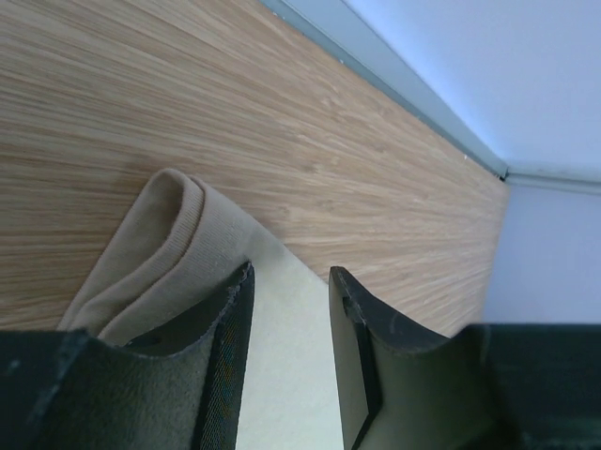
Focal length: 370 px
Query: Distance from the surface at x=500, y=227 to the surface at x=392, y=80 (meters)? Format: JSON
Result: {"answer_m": 0.514}
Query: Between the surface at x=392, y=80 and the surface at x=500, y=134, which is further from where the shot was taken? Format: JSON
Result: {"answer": "surface at x=500, y=134"}
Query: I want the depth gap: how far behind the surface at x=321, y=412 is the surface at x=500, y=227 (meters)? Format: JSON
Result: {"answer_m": 0.419}
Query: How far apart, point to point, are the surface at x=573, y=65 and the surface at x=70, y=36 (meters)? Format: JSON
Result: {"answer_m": 0.265}
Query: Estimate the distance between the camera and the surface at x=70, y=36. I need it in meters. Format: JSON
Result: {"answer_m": 0.087}
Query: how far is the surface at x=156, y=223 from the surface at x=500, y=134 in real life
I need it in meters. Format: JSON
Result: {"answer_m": 0.426}
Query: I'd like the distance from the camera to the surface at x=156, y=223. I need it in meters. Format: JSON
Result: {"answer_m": 0.114}
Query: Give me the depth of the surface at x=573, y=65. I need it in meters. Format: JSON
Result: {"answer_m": 0.223}
